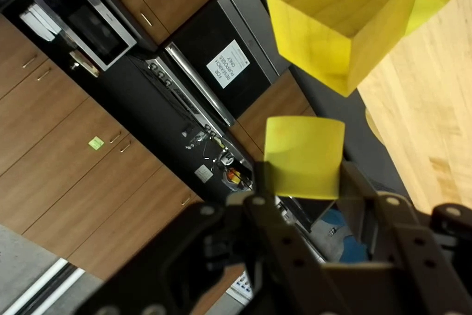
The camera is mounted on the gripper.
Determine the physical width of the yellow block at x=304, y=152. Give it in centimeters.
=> 3.7 cm.
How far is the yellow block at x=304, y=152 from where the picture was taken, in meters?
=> 0.154 m.
